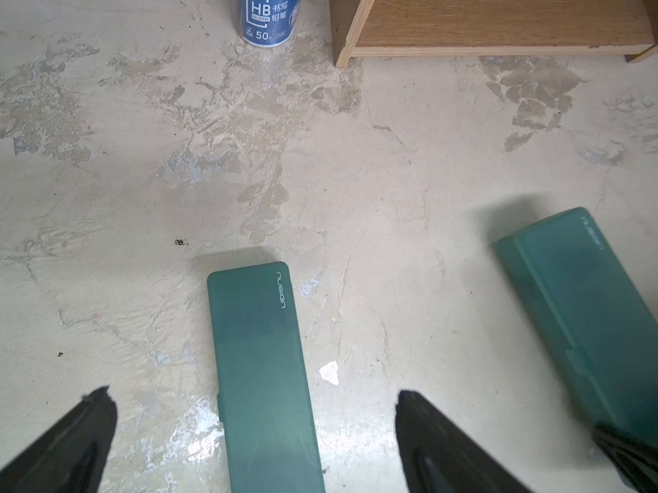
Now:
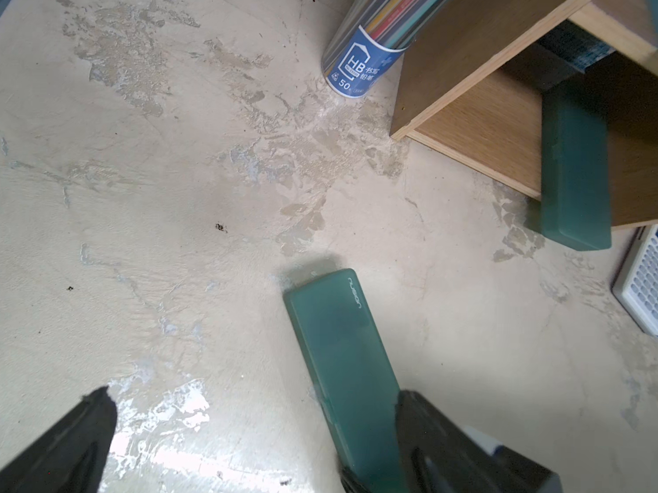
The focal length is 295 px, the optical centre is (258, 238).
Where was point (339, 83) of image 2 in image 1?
[256, 36]
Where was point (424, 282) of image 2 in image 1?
[423, 211]
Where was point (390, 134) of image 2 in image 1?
[335, 63]
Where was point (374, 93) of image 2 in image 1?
[303, 26]
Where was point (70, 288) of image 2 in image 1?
[60, 354]
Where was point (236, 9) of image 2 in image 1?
[129, 13]
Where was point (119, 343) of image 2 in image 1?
[119, 389]
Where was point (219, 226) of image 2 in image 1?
[178, 241]
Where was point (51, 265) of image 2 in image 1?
[37, 339]
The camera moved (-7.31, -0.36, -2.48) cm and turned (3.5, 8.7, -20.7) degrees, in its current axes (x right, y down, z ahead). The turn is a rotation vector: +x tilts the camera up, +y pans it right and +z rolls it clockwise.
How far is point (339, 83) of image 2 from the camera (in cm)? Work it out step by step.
Same point in image 1: (256, 36)
Lens distortion: small, but non-square pixels can throw off triangulation
Estimated depth ~ 32.6 cm
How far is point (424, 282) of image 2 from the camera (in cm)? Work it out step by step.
Same point in image 1: (423, 211)
Lens distortion: small
Without the rotation = (423, 211) rotated by (-3.5, -8.7, 20.7) degrees = (365, 278)
Parallax in x = 365 - 424 = -59 px
Pixels from centre = 365 - 258 = 107 px
Depth = (focal length * move right - pixels from centre * move ahead) / parallax = (295 * (-7.31) - 107 * (-2.48)) / (-59) = (-2156.45 - (-265.36)) / (-59) = -1891.09 / (-59) = 32.1 cm
